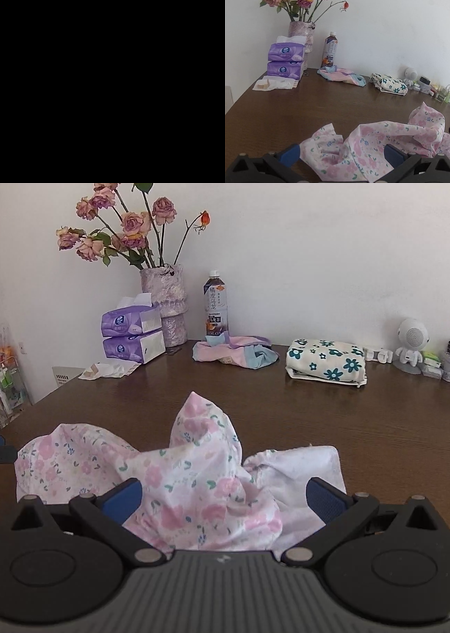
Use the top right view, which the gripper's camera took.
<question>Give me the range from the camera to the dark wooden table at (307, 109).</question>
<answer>Depth: 34.4 centimeters.</answer>
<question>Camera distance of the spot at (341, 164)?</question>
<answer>It's about 14.8 centimeters away.</answer>
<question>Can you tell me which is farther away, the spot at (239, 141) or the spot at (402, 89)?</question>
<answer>I think the spot at (402, 89).</answer>
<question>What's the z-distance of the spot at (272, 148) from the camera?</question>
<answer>The spot at (272, 148) sits about 20.7 centimeters away.</answer>
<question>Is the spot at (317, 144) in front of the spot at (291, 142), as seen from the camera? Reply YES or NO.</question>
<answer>YES</answer>
